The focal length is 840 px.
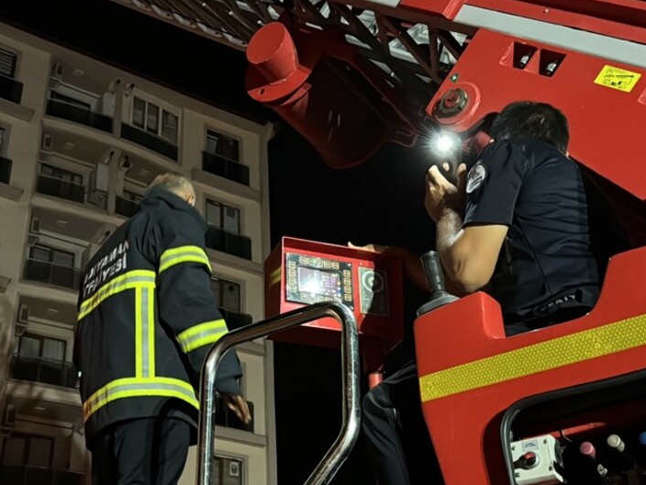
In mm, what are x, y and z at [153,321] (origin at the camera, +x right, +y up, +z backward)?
(-687, -322, -3350)

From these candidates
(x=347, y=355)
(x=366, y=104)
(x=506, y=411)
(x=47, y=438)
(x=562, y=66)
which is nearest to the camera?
(x=506, y=411)

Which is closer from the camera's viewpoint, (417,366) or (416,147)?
(417,366)

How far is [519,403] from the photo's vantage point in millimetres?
2035

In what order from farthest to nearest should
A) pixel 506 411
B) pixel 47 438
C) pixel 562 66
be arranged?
1. pixel 47 438
2. pixel 562 66
3. pixel 506 411

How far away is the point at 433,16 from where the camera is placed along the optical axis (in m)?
3.37

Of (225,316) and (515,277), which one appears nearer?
(515,277)

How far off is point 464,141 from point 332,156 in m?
1.53

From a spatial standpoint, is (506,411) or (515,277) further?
(515,277)

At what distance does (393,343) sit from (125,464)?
1885mm

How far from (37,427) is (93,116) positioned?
7033 millimetres

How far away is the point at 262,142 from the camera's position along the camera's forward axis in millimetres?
21549

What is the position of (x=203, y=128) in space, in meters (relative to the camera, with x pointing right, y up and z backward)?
(-2.95, 2.80, -20.48)

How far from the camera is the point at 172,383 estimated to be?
10.6ft

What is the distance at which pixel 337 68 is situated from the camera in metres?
4.52

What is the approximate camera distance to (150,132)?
19.5 metres

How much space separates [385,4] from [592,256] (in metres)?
1.58

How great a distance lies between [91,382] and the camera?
3342mm

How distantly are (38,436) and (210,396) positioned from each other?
44.7 feet

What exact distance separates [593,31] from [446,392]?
1473 millimetres

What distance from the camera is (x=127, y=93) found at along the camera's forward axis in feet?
63.2

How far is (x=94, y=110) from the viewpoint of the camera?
1882cm

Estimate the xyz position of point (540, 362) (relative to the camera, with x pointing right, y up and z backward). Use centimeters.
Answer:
(53, -29, -208)
